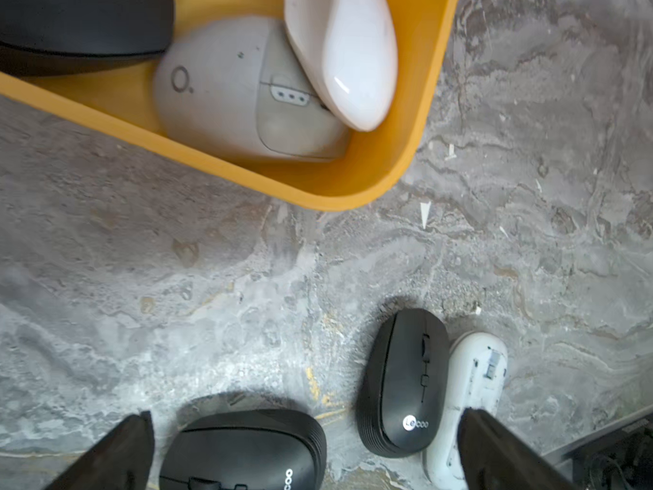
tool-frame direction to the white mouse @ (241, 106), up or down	Up.
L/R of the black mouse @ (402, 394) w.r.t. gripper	Right.
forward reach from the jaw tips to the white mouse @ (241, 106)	10 cm.
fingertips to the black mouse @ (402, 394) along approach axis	8 cm.
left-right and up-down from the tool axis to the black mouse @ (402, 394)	6 cm to the right, 9 cm down.
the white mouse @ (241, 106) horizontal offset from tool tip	3 cm to the left.
